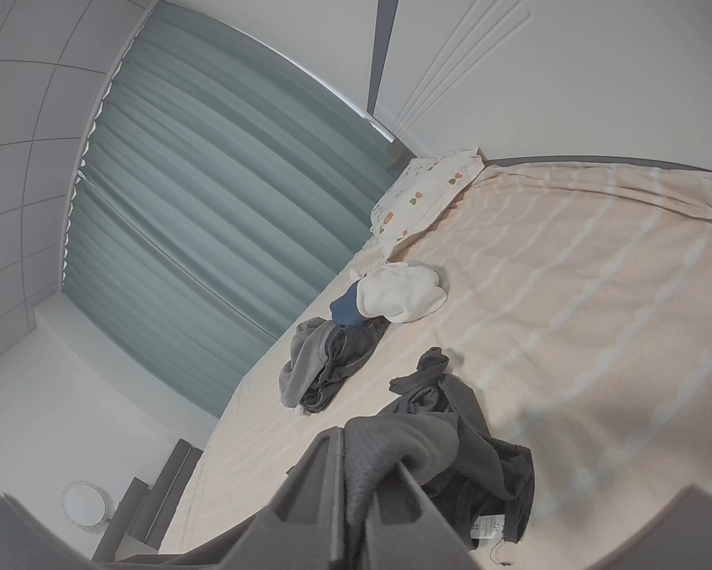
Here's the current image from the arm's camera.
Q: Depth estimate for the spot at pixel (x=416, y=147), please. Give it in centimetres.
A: 105.8
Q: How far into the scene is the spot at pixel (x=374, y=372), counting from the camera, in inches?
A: 18.5
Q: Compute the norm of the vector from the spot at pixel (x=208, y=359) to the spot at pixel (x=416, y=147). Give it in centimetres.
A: 249.5
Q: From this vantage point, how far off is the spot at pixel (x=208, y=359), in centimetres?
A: 217.3
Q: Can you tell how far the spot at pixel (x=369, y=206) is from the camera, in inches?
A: 64.4
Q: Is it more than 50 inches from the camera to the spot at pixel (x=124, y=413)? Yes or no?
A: yes
